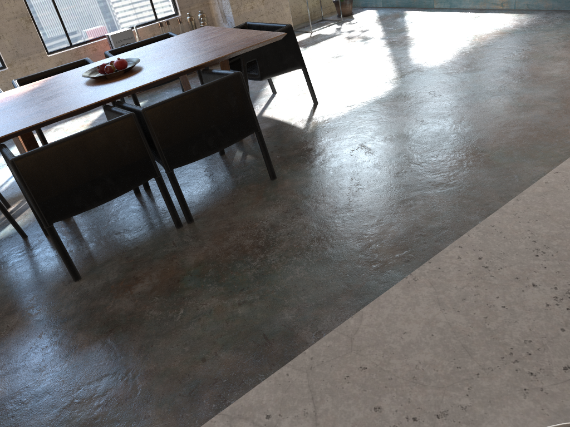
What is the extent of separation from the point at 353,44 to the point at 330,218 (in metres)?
3.84

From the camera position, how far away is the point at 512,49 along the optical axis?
473cm

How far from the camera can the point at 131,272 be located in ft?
9.06

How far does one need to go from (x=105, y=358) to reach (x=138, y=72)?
2162 mm

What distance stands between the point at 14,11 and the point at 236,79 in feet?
12.7

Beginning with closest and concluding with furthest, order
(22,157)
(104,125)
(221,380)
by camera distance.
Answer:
(221,380) < (22,157) < (104,125)

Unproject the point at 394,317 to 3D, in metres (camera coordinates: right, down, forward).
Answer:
(0.18, 0.17, 0.79)

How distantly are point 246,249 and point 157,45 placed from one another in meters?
2.44

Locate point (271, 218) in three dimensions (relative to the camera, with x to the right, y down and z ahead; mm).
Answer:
(-82, 32, 2956)

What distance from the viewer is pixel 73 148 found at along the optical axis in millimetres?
2663

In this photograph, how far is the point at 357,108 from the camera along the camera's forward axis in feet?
13.8

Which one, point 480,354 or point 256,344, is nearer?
point 480,354

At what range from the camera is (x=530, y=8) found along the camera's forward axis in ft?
18.9

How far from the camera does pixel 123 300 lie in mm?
2556

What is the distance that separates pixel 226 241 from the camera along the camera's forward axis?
2839 mm

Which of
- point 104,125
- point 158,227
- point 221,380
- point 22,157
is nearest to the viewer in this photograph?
point 221,380

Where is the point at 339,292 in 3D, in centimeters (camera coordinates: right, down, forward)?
(25, 37, 229)

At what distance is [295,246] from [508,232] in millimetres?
1793

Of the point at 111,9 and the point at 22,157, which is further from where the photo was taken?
the point at 111,9

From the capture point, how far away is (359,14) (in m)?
7.43

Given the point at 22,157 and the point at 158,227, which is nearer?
the point at 22,157

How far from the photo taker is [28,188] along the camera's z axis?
2.57 m

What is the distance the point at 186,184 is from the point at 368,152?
4.34ft
